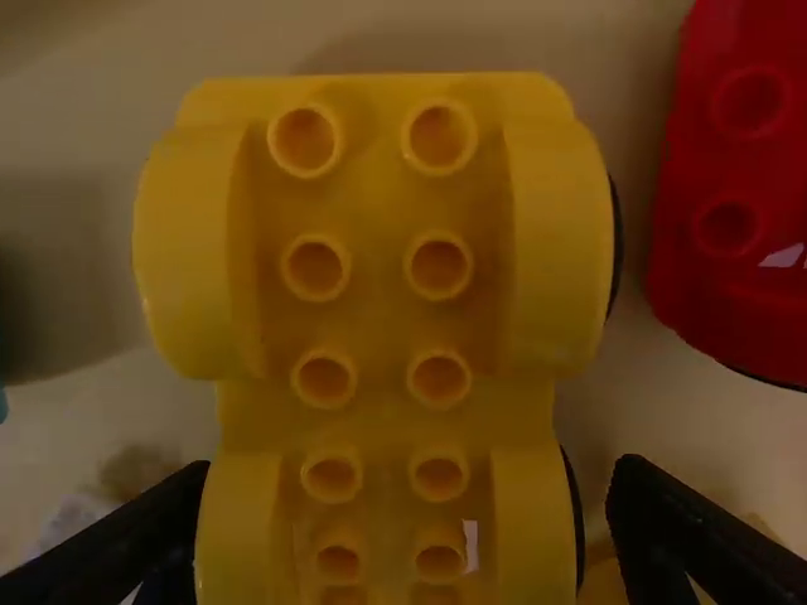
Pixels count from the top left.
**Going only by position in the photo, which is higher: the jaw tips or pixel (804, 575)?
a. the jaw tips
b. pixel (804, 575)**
a. the jaw tips

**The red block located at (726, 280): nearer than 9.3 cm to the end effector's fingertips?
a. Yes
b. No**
a. Yes

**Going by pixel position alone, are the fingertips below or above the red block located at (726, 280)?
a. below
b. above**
a. below

